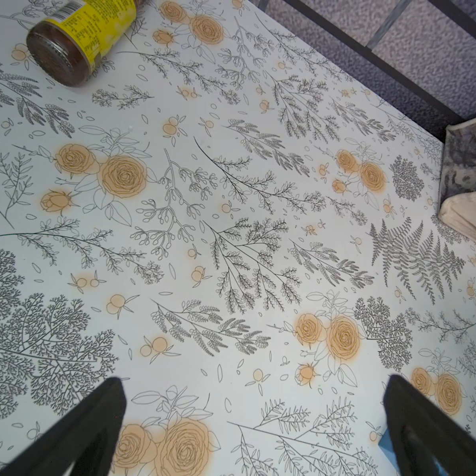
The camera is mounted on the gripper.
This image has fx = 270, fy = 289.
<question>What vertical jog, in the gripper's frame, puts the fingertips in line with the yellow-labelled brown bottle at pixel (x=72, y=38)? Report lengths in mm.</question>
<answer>up 124 millimeters</answer>
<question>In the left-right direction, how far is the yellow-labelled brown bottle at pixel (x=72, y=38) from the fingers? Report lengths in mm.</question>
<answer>left 142 millimeters</answer>
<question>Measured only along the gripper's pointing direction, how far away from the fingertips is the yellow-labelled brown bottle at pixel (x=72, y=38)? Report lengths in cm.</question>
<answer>roughly 19.6 centimeters</answer>
